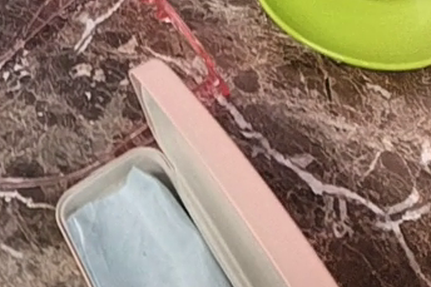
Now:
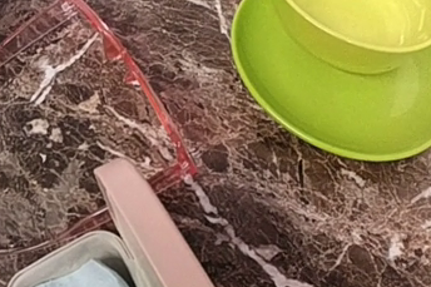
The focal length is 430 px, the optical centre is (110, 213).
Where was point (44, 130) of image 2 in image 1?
[88, 73]
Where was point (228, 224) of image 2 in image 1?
[263, 138]
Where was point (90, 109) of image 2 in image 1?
[129, 51]
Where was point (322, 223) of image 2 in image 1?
[353, 132]
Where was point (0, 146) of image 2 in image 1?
[48, 90]
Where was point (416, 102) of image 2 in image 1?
out of view
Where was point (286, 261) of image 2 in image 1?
[321, 168]
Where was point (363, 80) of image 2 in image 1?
[380, 5]
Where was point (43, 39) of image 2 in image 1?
out of view
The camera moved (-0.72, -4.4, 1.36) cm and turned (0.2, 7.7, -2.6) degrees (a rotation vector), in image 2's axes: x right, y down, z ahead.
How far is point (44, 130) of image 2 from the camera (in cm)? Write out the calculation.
Same point in image 1: (88, 73)
Lens distortion: too large to triangulate
Depth ~ 26.3 cm
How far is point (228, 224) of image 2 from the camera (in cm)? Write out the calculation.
Same point in image 1: (263, 138)
Lens distortion: too large to triangulate
Depth ~ 22.3 cm
